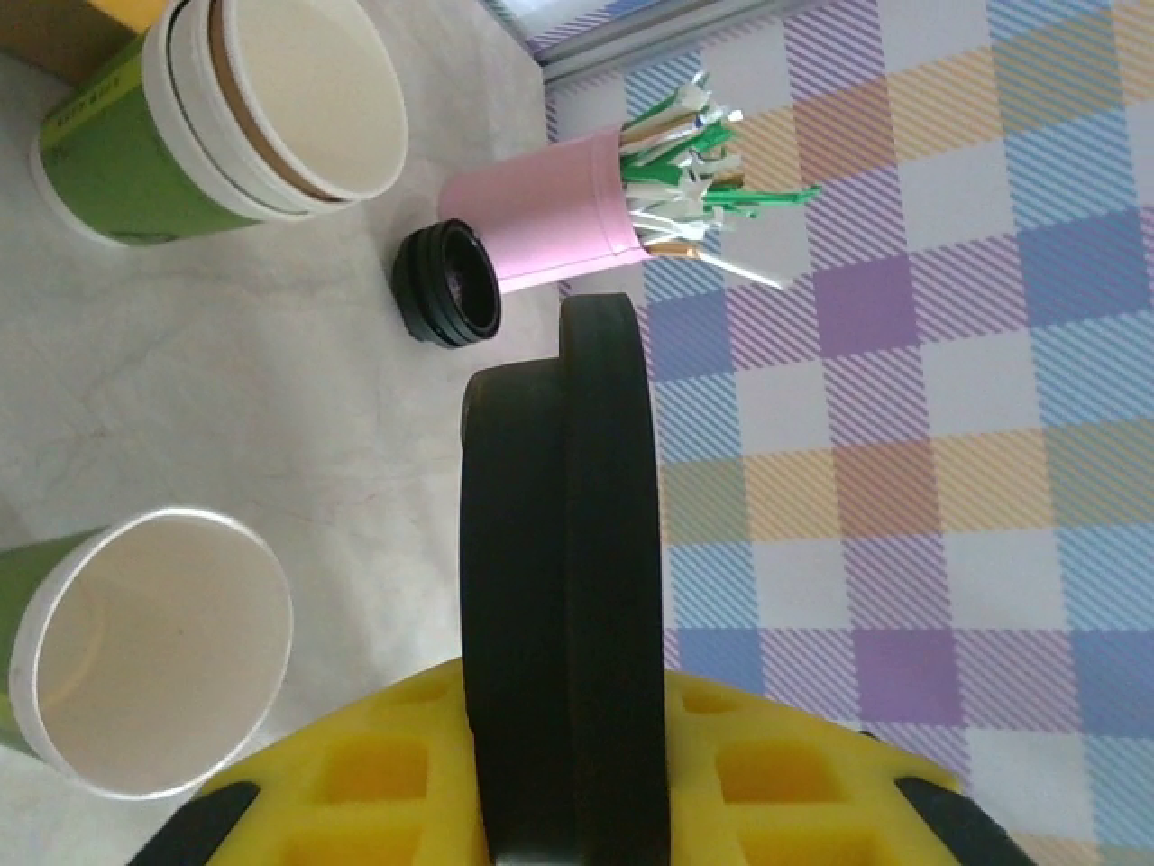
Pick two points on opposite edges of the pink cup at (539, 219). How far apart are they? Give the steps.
True size ≈ 9.7 cm
Endpoints: (525, 156), (554, 281)
Size in the image = √((554 - 525)² + (281 - 156)²) = 128 px
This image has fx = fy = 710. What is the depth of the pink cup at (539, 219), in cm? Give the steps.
Depth = focal length · true size / size in the image = 710 · 9.7 / 128 = 53.8 cm
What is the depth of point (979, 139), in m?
0.645
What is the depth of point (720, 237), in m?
0.748
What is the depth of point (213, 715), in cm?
24.2
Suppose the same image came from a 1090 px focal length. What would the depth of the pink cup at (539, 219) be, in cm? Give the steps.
Depth = focal length · true size / size in the image = 1090 · 9.7 / 128 = 82.6 cm
